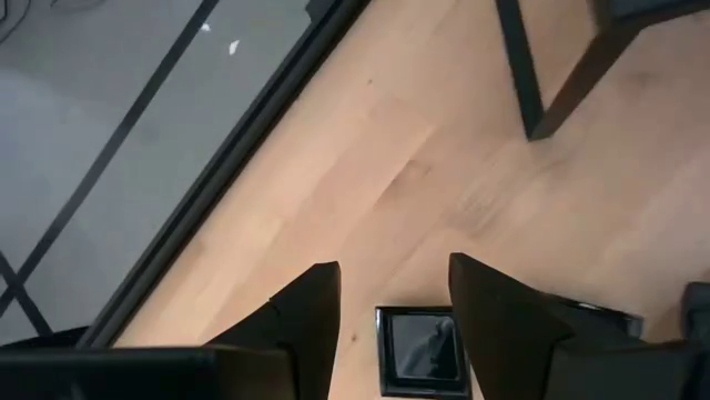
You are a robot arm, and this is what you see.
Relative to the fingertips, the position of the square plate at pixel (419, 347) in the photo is lower.
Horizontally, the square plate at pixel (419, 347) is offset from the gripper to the right.
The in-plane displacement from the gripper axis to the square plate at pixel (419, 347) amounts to 3.1 centimetres right and 11.8 centimetres down.
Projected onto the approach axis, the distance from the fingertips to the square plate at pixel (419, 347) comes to 9.7 centimetres.
